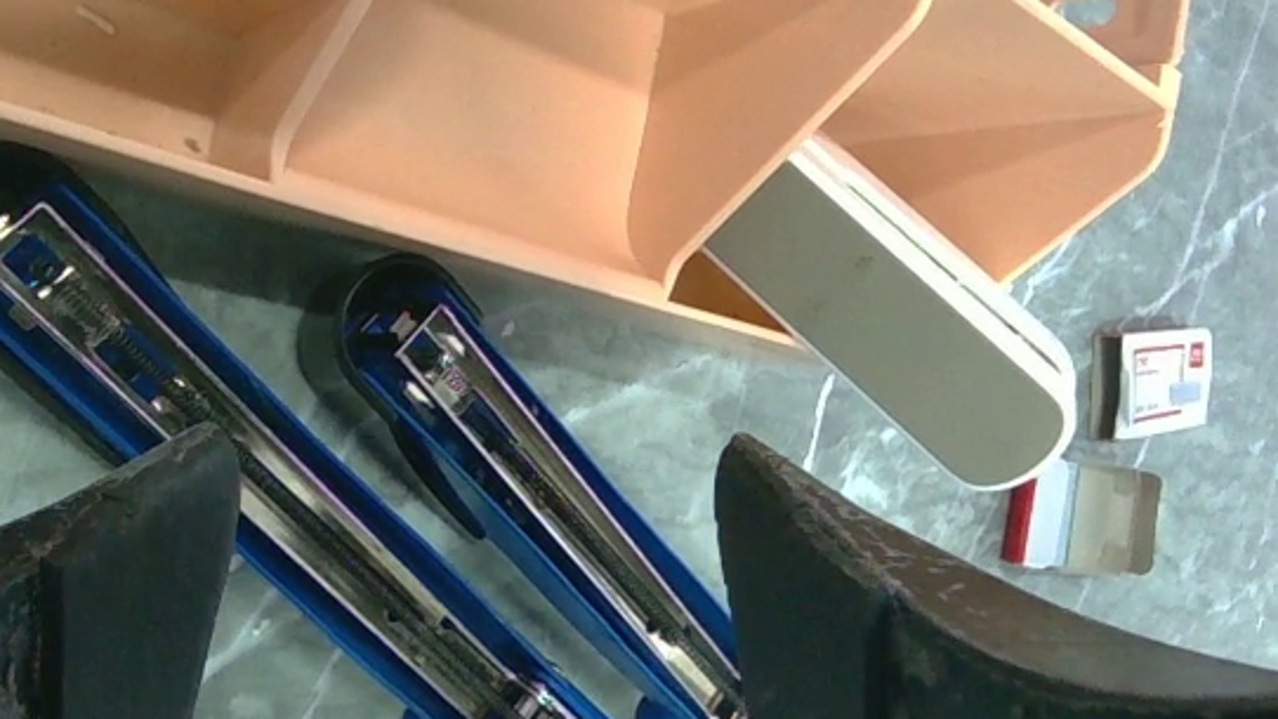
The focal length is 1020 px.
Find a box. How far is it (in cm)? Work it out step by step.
Location: (1081, 508)
Edge pixels: (1076, 574), (1087, 466)
Apparent span = √((1087 - 1076)² + (574 - 466)²) = 109 px
True span ≈ 3.8 cm
Distance = focal length × true span / apparent span = 1020 × 3.8 / 109 = 35.6 cm
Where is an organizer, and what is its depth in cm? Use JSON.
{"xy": [456, 5], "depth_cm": 18.1}
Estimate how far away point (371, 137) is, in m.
0.173
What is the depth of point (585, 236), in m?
0.199
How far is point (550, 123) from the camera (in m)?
0.194
